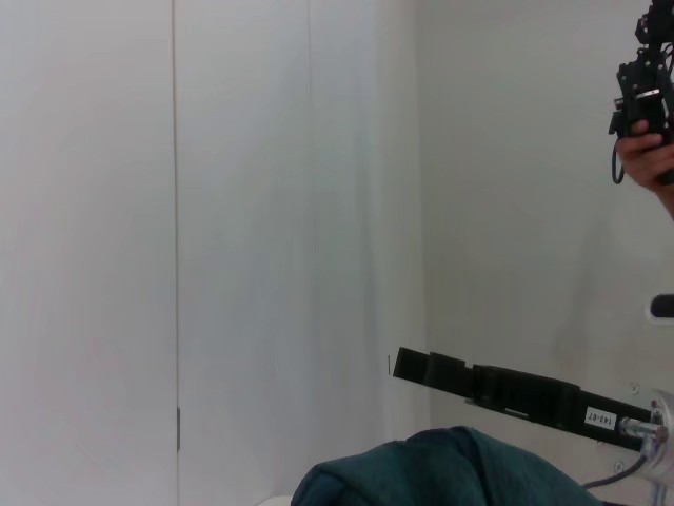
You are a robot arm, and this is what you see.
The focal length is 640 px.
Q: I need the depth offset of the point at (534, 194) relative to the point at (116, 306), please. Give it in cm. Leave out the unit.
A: 107.1
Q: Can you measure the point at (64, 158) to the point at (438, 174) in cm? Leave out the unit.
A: 131.6
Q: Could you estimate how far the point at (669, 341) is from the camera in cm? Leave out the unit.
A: 153.1
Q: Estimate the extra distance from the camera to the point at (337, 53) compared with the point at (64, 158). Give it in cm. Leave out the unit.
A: 61.8
